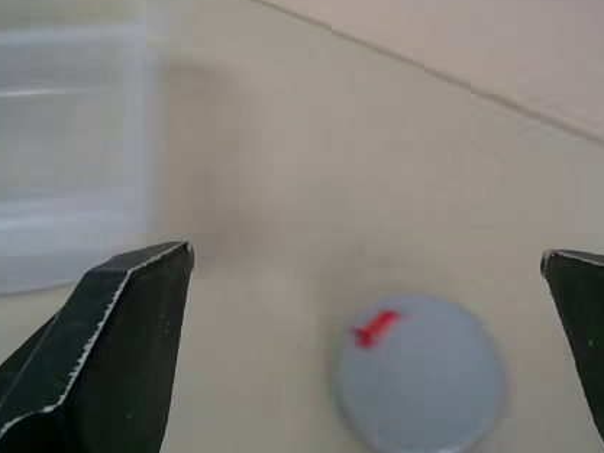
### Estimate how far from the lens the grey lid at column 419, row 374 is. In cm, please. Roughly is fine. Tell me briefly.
Roughly 16 cm.

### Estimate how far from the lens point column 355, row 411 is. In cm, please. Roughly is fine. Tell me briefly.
Roughly 15 cm.

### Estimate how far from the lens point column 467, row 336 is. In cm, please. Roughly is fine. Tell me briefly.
Roughly 16 cm.

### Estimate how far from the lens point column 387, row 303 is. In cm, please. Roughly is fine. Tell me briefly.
Roughly 17 cm.

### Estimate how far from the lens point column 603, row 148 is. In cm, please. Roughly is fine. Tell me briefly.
Roughly 21 cm.

